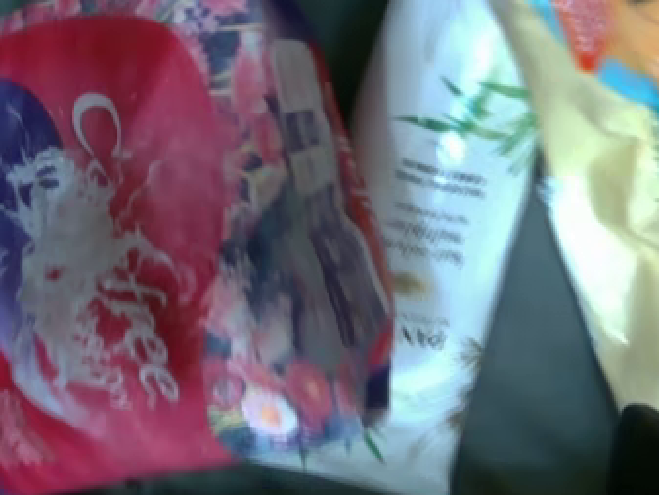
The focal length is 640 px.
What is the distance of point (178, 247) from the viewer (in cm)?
14.9

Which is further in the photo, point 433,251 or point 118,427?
point 433,251

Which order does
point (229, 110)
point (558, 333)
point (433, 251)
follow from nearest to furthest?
point (229, 110) < point (433, 251) < point (558, 333)

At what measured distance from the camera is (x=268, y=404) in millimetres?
150

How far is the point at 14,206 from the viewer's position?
0.509 ft

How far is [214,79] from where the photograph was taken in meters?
0.14

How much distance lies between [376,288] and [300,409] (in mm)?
38

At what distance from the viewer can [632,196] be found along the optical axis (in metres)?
0.20

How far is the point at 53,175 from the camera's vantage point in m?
0.15

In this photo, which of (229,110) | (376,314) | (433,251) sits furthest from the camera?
(433,251)

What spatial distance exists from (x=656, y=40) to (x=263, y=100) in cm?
10.9

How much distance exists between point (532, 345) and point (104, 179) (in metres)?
0.15

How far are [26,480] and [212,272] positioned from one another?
8.6 cm

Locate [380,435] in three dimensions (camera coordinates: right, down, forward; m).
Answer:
(0.016, 0.061, 0.214)

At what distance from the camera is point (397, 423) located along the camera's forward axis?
211mm

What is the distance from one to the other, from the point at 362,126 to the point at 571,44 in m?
0.06

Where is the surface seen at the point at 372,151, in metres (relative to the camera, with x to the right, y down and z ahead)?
(0.012, -0.028, 0.183)

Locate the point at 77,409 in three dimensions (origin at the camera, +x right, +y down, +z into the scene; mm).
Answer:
(-64, 41, 157)

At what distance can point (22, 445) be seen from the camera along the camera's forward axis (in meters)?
0.17

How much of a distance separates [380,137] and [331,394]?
0.240 feet

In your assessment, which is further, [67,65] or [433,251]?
[433,251]

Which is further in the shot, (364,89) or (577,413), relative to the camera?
(577,413)

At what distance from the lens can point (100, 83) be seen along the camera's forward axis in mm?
148
